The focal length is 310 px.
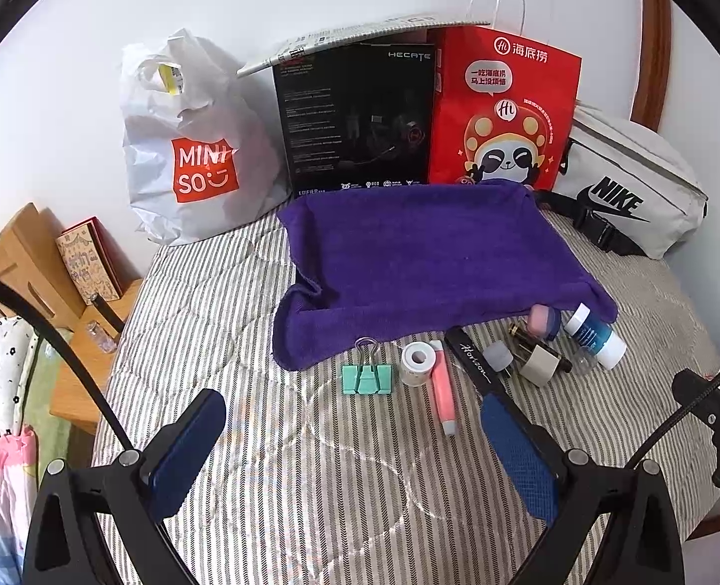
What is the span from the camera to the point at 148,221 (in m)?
0.369

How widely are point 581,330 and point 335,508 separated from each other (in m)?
0.285

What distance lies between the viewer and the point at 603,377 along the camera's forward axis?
24.0cm

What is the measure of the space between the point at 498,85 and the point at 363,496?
1.613ft

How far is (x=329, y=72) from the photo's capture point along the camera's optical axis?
0.310 metres

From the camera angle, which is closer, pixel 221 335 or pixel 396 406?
pixel 396 406

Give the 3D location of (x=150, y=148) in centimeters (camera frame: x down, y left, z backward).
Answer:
(-18.7, 26.5, -29.1)

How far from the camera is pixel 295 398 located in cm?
25.3

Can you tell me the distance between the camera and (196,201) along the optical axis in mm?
340

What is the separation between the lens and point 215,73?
0.822ft

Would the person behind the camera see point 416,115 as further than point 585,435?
Yes

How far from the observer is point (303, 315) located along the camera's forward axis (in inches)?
10.44

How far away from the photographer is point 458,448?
0.216 m

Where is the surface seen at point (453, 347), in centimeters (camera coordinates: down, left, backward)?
(5.0, -8.6, -27.1)

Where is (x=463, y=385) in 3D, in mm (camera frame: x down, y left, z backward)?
(83, -93, -254)

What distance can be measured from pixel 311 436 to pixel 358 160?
14.19 inches

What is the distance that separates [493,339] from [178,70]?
421 millimetres

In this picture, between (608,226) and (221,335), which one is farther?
(608,226)

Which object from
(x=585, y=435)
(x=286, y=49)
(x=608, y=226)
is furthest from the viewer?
(x=608, y=226)

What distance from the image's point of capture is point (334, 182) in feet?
1.433

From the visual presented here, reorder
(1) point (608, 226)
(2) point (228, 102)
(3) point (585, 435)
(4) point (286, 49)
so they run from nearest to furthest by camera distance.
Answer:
(3) point (585, 435) → (4) point (286, 49) → (2) point (228, 102) → (1) point (608, 226)

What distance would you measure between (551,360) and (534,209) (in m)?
0.240

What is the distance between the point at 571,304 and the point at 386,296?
0.217m
